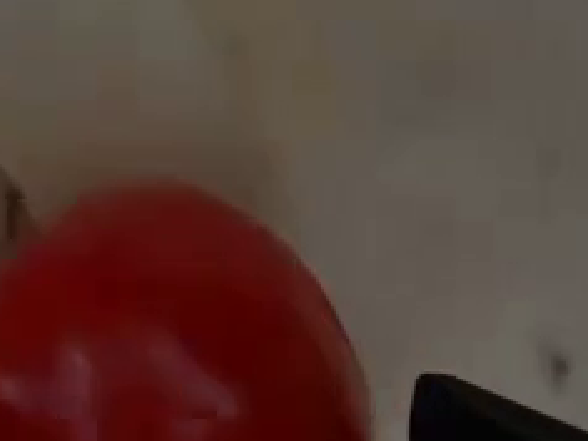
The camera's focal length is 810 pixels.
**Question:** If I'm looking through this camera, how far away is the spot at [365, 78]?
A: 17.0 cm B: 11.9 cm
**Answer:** A: 17.0 cm

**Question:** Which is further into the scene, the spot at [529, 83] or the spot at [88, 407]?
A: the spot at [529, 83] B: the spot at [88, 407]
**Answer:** A: the spot at [529, 83]

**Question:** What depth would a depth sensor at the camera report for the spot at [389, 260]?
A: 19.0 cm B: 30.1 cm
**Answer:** A: 19.0 cm

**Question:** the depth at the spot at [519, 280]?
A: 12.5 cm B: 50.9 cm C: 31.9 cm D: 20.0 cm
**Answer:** D: 20.0 cm

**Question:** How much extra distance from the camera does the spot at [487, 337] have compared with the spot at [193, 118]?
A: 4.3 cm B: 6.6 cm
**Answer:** A: 4.3 cm

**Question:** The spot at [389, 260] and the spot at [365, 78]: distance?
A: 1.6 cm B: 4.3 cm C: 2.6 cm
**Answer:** B: 4.3 cm

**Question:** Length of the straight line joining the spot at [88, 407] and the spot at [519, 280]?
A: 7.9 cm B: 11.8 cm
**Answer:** B: 11.8 cm

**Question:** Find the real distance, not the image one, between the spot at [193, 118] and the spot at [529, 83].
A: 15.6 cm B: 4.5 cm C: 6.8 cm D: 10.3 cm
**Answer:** C: 6.8 cm

